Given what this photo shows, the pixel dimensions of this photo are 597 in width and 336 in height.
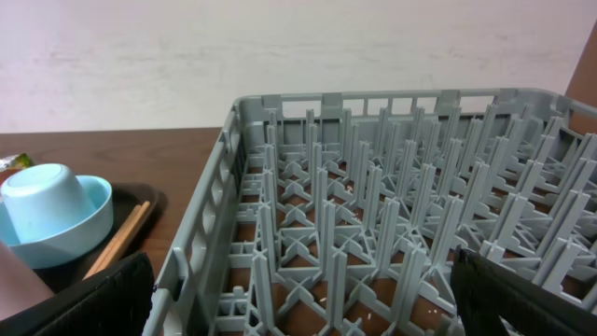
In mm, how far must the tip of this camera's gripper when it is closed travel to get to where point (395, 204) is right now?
178

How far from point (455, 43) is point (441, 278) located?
1.429 feet

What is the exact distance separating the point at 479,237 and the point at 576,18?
46.8cm

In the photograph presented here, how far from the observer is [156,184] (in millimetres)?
442

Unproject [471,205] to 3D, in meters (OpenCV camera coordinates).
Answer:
(0.191, 0.042, 0.327)

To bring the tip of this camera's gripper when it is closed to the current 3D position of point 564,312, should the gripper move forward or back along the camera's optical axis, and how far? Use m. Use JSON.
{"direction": "back", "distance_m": 0.037}

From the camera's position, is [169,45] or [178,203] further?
[169,45]

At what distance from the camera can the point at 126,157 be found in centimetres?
51.4

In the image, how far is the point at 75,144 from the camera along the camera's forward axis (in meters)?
0.56

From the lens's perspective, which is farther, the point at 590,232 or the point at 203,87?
the point at 203,87

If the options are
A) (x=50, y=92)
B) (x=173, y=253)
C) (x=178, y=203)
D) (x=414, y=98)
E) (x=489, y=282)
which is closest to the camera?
(x=489, y=282)

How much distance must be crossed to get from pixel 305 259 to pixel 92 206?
0.796ft

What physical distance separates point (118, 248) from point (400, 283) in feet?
0.93

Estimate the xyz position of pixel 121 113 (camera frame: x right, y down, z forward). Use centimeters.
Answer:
(-34.4, -10.5, 59.4)

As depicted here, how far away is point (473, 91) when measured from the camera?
0.45m

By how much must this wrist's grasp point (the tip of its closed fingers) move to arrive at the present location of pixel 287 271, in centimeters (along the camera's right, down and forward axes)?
(-0.7, 6.2, 18.7)

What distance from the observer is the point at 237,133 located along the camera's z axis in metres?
0.42

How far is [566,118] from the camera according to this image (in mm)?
432

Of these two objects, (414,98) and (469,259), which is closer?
(469,259)

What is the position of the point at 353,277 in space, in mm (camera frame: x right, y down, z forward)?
(53, 102, 279)

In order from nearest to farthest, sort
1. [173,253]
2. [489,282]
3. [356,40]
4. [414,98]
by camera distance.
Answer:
[489,282] → [173,253] → [414,98] → [356,40]

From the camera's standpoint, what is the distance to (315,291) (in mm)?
272

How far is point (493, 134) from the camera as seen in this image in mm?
477

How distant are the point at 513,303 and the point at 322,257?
9.01 inches

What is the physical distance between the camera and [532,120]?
468 millimetres

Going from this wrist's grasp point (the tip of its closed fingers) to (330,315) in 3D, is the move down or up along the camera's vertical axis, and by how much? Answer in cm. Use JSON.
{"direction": "down", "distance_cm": 8.3}

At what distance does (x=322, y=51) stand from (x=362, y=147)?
0.834ft
